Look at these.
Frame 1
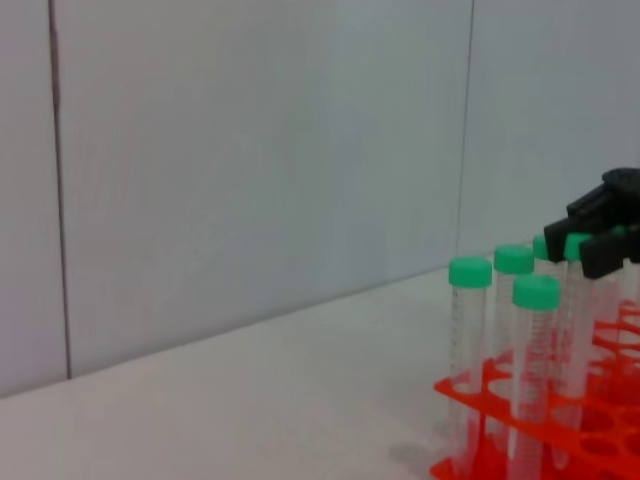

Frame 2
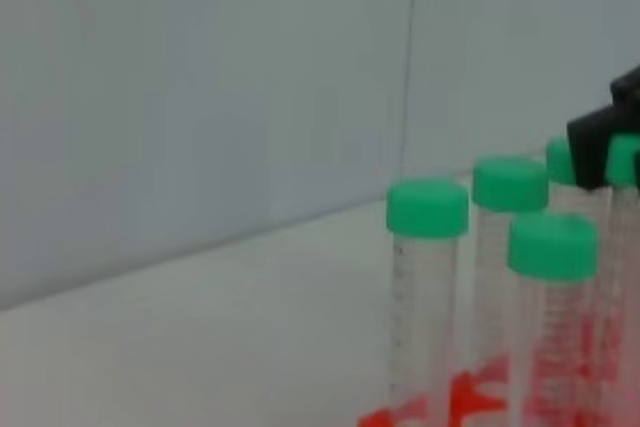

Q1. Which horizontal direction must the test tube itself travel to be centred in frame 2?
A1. left

